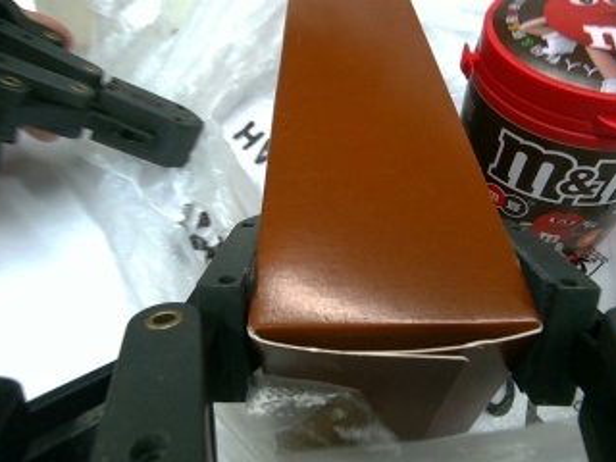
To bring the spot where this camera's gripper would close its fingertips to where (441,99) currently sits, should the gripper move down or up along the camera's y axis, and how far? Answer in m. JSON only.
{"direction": "up", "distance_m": 0.044}

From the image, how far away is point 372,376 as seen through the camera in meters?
0.075

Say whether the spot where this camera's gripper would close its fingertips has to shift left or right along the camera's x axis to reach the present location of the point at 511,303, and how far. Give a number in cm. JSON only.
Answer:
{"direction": "right", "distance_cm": 1.8}

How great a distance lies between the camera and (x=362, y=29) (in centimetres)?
16.0

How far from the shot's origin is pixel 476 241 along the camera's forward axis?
79 millimetres

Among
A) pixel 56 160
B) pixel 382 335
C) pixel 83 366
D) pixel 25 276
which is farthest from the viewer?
pixel 56 160

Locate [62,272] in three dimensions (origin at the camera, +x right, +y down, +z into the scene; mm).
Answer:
(-97, 17, 174)

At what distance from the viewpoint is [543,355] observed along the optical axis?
0.230 ft

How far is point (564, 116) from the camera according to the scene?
0.101 m

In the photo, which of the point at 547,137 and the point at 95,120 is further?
the point at 95,120

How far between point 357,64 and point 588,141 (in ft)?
0.237

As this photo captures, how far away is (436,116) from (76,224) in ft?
0.519

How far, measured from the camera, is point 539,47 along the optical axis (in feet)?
0.343

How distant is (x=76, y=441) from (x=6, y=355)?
4.56 inches

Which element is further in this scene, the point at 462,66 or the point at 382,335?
the point at 462,66

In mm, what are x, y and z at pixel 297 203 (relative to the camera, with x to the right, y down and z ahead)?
(-2, -6, 87)

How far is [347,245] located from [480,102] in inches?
2.87

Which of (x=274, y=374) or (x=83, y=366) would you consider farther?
(x=83, y=366)

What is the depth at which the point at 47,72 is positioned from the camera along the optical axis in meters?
0.156

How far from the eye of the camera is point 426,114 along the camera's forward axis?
0.110 metres

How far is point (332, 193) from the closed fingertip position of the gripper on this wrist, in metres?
0.030

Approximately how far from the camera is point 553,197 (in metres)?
0.120

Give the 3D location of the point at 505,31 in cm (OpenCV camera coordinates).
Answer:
(5.5, -5.5, 11.1)

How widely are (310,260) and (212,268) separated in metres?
0.018

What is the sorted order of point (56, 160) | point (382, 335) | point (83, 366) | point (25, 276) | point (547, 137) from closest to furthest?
1. point (382, 335)
2. point (547, 137)
3. point (83, 366)
4. point (25, 276)
5. point (56, 160)

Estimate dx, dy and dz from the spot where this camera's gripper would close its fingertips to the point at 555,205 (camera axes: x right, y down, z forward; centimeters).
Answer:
(5.8, -1.4, 1.1)

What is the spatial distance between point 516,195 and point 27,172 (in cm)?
21.8
